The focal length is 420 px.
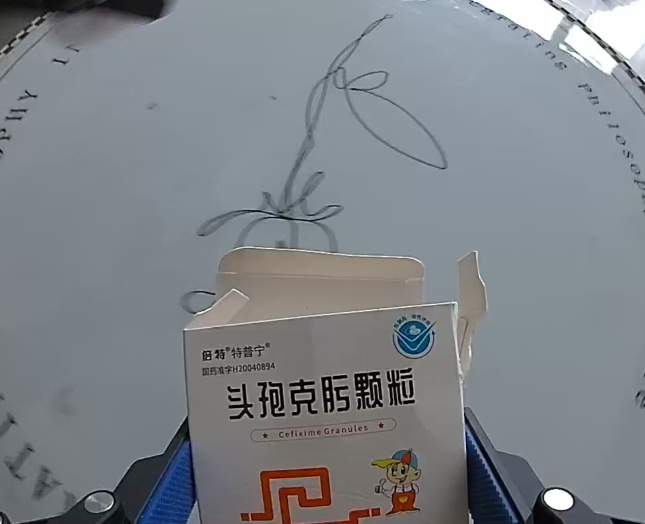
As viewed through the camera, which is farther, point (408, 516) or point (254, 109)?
point (254, 109)

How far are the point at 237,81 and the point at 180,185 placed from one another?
8.9 centimetres

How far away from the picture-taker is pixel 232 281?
12.5 cm

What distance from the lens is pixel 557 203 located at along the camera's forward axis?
238mm

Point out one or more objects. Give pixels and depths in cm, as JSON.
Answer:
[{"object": "opened white medicine box", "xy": [328, 465], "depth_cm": 9.1}]

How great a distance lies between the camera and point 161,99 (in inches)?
9.92

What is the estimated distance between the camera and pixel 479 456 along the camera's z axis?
8.6 centimetres

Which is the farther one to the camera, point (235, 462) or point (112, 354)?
point (112, 354)

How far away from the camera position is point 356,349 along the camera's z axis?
0.330ft

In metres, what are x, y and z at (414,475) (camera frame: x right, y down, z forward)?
(0.023, 0.052, 0.090)

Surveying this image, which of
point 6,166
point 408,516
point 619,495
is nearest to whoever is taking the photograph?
point 408,516

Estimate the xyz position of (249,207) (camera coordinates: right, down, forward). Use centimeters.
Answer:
(-4.0, -3.0, 22.2)

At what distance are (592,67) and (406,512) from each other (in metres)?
0.415

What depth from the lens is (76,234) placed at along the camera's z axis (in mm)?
211

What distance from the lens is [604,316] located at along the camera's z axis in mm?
209

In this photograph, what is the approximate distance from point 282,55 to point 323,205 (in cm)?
13.1

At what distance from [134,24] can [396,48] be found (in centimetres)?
22.0

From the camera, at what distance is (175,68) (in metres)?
0.264
